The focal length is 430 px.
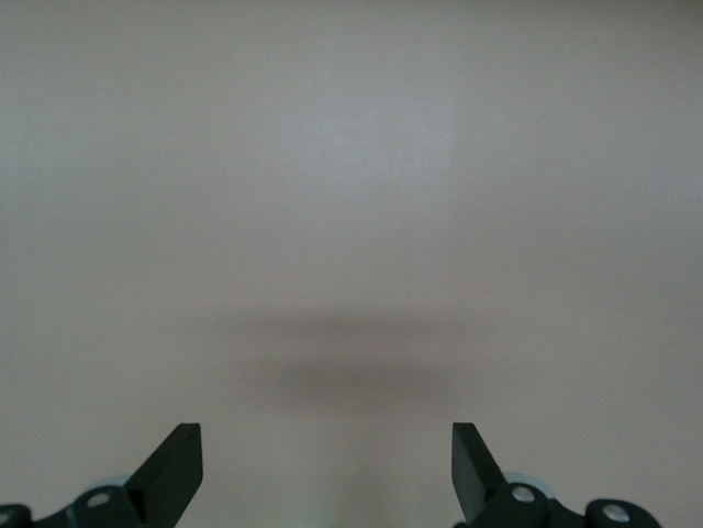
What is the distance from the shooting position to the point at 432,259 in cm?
60.8

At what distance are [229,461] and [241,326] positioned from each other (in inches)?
8.58

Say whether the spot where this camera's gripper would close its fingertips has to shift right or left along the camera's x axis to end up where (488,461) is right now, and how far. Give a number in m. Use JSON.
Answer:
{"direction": "right", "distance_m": 0.048}

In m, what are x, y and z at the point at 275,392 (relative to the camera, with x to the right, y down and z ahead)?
(-0.120, 0.185, 0.640)

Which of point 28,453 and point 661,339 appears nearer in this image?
point 661,339

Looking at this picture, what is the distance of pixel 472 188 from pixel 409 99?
15.0 cm

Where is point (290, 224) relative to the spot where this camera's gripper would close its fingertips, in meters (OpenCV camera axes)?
(-0.081, -0.125, 0.442)

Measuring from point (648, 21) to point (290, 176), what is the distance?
1.704ft

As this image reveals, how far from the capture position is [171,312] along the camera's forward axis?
62.8cm

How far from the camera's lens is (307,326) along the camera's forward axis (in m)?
0.625

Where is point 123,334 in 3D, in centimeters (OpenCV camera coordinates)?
(-34.7, 9.9, 63.4)

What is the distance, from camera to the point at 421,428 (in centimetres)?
64.2

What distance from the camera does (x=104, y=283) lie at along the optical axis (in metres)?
0.624

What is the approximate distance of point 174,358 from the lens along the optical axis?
63.7 centimetres

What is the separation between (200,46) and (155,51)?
63 mm

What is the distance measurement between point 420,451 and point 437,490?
7.0 cm

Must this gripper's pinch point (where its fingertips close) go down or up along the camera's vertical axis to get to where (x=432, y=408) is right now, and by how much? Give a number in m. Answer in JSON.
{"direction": "down", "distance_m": 0.147}

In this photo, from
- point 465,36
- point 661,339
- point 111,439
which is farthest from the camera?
point 111,439

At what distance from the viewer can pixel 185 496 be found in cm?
13.5

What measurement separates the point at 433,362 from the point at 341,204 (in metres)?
0.267

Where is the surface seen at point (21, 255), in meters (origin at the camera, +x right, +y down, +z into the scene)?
(-0.492, -0.019, 0.622)

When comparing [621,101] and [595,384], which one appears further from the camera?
[595,384]

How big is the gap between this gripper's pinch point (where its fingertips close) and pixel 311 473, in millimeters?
557

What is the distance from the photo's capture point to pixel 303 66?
0.578 meters

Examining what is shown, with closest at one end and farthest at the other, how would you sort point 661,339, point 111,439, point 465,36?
point 465,36
point 661,339
point 111,439

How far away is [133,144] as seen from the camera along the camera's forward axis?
1.959ft

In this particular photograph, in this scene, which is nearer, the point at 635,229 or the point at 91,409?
the point at 635,229
